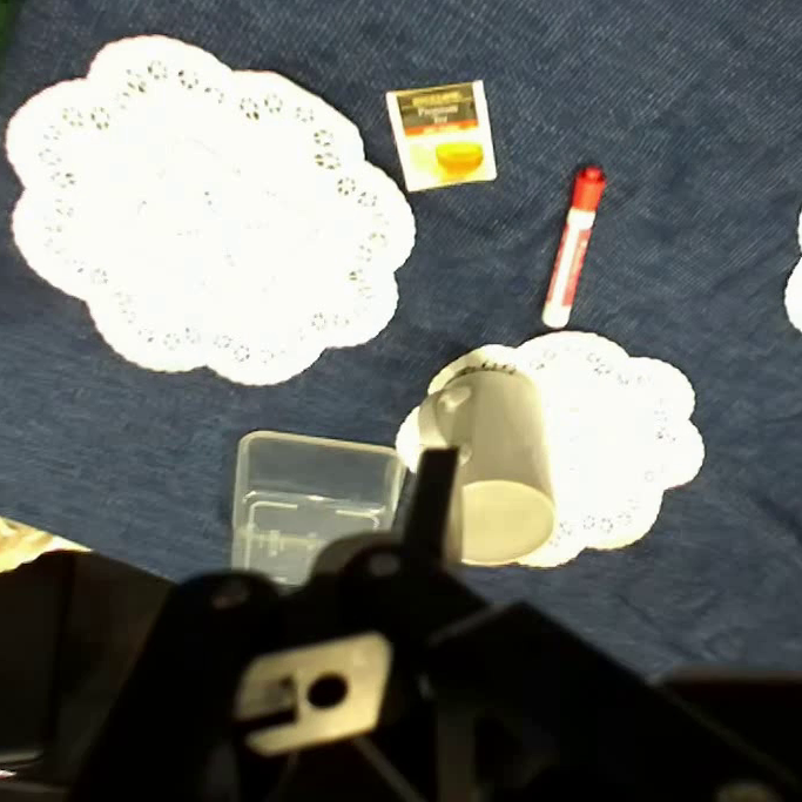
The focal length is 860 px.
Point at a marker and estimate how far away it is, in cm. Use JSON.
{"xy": [587, 181], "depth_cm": 54.2}
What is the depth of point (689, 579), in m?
0.845
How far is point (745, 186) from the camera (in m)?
0.566
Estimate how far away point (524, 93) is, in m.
0.511
